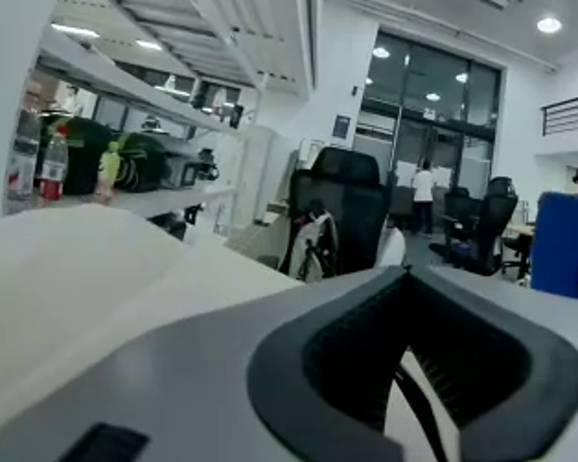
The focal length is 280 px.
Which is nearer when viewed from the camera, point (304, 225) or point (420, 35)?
point (304, 225)

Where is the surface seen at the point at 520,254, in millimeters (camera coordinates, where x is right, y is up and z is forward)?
(2986, -561, 3015)

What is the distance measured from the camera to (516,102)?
171.71 inches

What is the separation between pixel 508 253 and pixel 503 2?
177.02 inches

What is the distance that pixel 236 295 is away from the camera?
0.669 ft

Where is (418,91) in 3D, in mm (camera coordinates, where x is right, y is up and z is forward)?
(2698, 2986, 5048)

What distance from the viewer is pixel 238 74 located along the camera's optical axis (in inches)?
75.36

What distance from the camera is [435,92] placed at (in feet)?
16.351

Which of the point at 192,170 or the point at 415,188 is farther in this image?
the point at 415,188

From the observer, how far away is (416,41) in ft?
15.624

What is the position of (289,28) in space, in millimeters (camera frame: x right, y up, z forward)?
(-139, 2011, 2436)

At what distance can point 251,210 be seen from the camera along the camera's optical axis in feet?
17.935

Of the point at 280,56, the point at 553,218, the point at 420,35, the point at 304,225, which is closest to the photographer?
the point at 553,218

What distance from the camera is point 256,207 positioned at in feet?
18.067

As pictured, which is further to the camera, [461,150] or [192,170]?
[461,150]

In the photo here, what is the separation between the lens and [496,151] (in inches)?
187.03

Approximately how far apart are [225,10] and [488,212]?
11.880 ft

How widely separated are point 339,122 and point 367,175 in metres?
4.257

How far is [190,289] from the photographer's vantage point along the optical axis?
18.5 cm

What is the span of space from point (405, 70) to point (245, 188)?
4196 mm

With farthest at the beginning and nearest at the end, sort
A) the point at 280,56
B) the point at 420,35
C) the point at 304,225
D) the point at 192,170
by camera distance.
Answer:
the point at 420,35, the point at 280,56, the point at 192,170, the point at 304,225

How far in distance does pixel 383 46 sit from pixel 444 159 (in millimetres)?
2958

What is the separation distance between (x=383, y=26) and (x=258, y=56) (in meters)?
2.965
